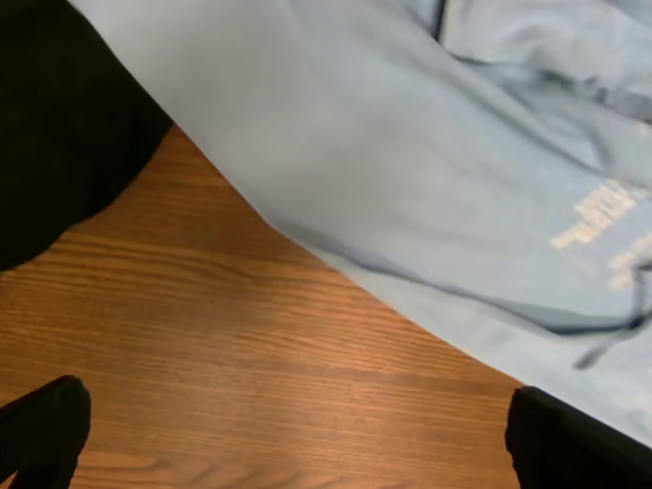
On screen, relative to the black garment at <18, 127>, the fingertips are lower.
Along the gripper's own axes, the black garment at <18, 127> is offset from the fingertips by 5.7 inches to the left, 1.1 inches up and 6.2 inches forward.
